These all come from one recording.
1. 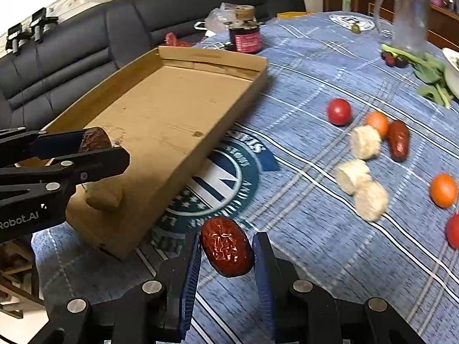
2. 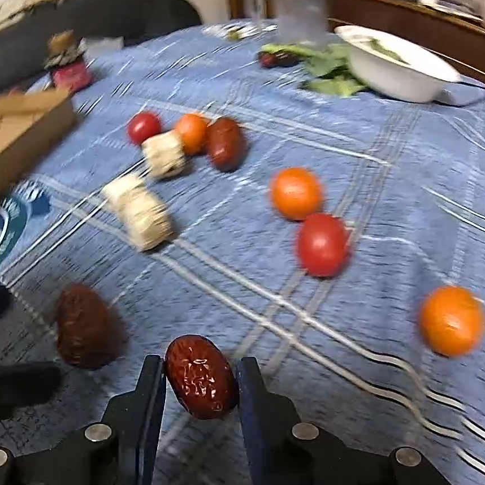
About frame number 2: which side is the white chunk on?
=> left
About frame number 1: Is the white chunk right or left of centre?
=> right
